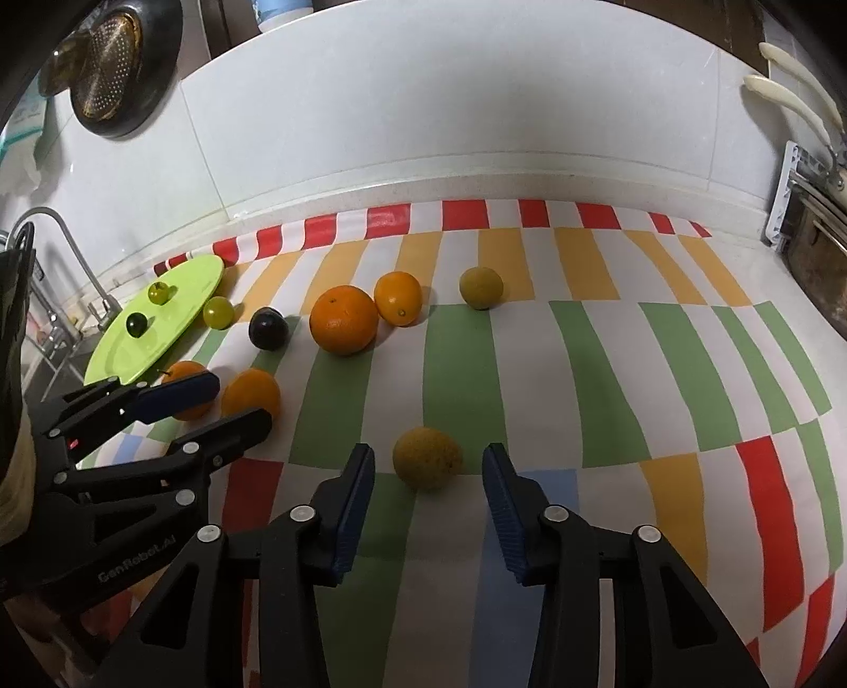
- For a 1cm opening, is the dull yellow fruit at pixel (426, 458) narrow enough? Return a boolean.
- False
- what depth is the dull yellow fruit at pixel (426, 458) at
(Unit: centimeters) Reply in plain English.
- The camera is 12.3cm from the dull yellow fruit at pixel (426, 458).
